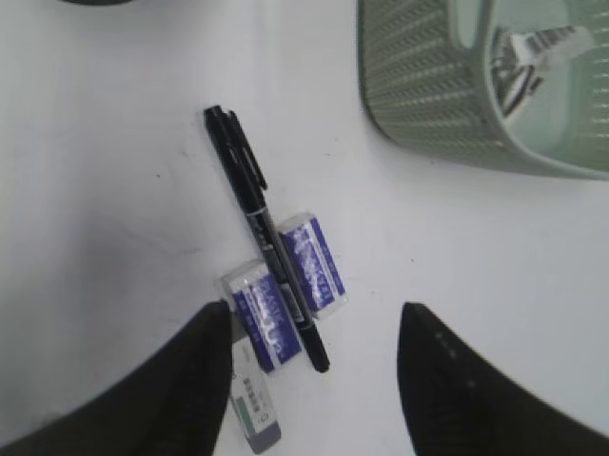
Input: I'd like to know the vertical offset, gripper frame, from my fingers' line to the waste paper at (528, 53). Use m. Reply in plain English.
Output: Moving 0.062 m up aligns it.
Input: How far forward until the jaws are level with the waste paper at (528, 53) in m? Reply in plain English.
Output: The waste paper at (528, 53) is 0.194 m ahead.
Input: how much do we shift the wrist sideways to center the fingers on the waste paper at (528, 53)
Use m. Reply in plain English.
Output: 0.128 m right, more or less.
